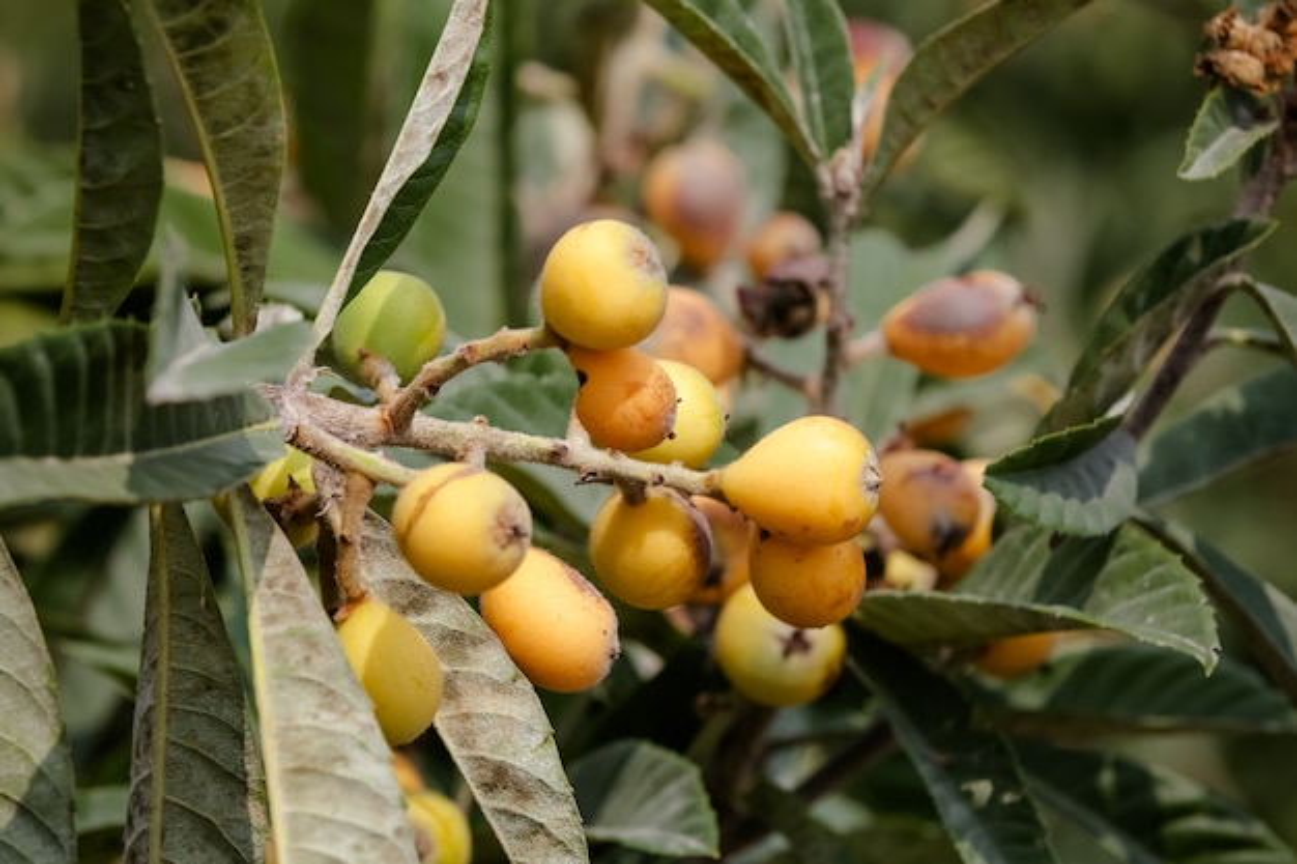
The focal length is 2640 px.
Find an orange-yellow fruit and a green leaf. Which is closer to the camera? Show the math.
Orange-yellow fruit: pixel (806, 481), depth ≈ 66.9 cm
Green leaf: pixel (1148, 318), depth ≈ 78.7 cm
Compare the depths: 66.9 < 78.7
Answer: orange-yellow fruit
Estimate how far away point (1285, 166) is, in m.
0.82
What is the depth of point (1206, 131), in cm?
78.7
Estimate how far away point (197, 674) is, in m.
0.69
